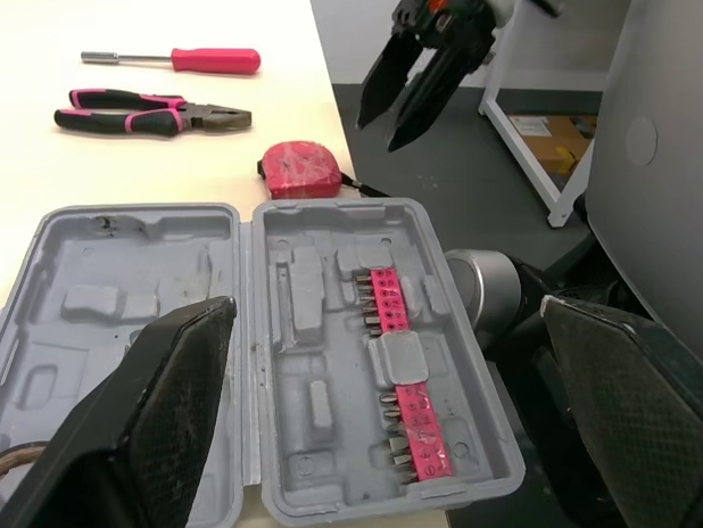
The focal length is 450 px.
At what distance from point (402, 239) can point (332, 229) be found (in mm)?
49

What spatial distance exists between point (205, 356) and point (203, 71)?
447 mm

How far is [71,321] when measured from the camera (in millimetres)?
240

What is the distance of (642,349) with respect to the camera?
0.069 m

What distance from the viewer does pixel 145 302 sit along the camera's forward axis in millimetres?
248

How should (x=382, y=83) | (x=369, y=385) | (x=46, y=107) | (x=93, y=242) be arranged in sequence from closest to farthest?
(x=369, y=385)
(x=93, y=242)
(x=382, y=83)
(x=46, y=107)

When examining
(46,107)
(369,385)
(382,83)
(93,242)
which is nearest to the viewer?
(369,385)

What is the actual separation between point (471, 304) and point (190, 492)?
12.49 inches

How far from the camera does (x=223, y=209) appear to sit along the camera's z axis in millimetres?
294

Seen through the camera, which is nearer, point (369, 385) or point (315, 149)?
point (369, 385)

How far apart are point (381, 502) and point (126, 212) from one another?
8.87 inches

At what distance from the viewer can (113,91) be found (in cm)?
38.8

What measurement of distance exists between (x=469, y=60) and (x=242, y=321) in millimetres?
211

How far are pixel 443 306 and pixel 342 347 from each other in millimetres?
63

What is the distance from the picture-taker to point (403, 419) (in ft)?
0.713

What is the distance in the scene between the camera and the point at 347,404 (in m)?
0.232

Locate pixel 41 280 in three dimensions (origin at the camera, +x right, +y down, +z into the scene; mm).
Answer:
(-177, 9, 254)

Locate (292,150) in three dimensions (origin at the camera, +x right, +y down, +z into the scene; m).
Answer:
(-0.046, -0.088, 0.351)

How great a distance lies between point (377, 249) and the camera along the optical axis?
11.28 inches

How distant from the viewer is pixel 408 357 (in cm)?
23.7

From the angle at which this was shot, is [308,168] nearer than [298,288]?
No

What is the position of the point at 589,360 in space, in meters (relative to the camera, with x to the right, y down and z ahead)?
(0.044, 0.018, 0.083)

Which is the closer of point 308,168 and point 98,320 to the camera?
point 98,320
